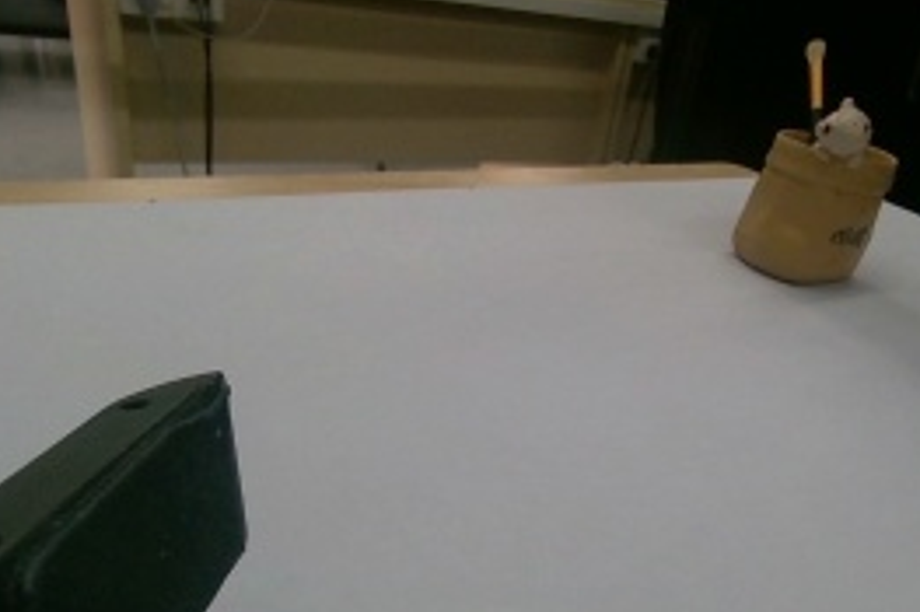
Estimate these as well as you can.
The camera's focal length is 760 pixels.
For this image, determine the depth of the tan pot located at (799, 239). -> 0.445m
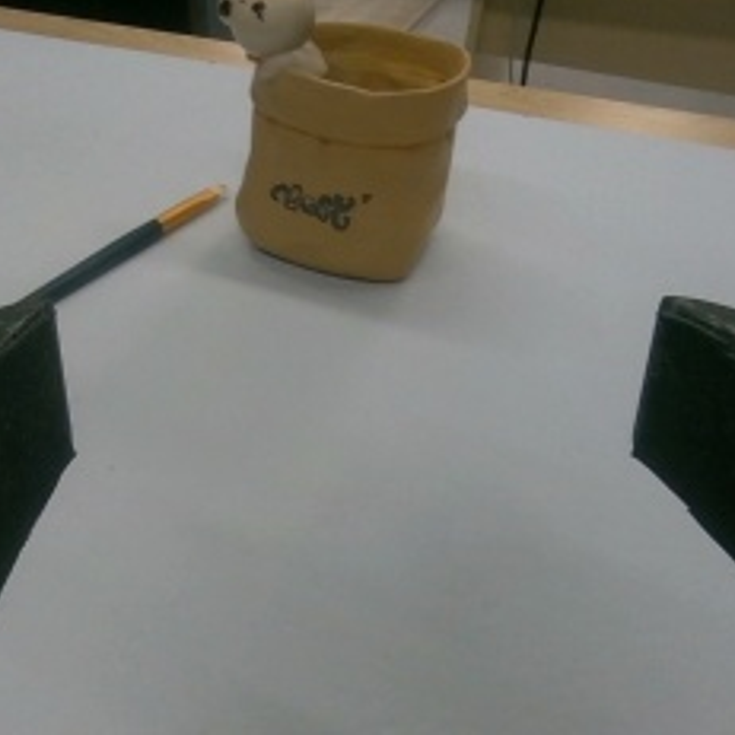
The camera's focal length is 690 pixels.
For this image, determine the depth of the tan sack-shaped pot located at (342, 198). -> 0.250m
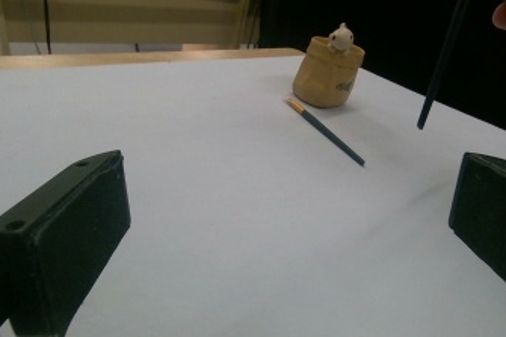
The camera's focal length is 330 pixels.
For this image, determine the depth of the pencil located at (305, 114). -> 0.394m
